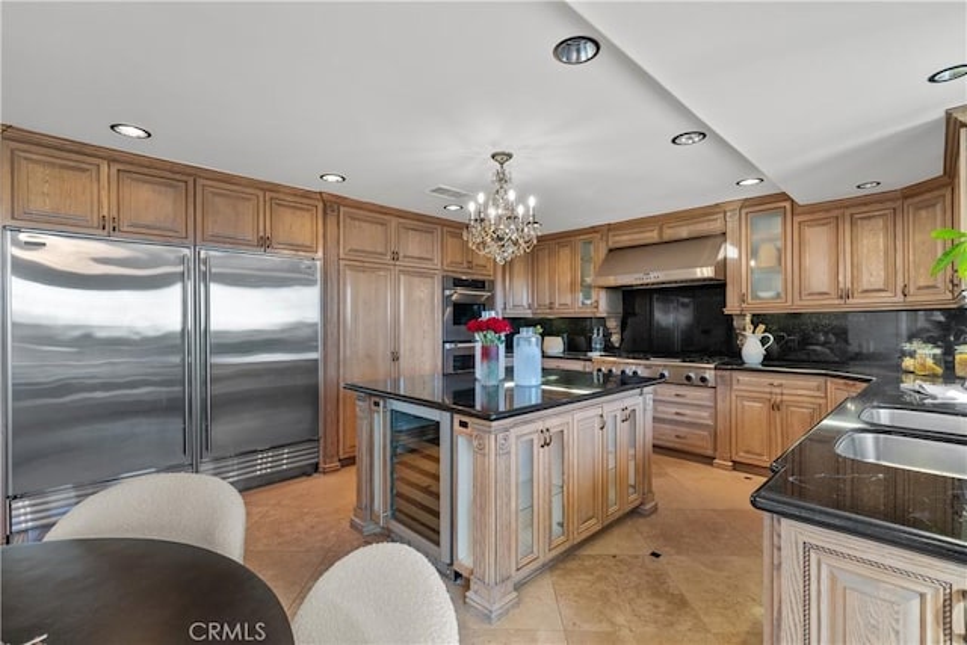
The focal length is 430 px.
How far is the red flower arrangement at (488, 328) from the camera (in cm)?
241.6
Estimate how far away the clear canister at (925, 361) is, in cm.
283.0
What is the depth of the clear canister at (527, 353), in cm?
248.6
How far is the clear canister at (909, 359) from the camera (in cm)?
309.8
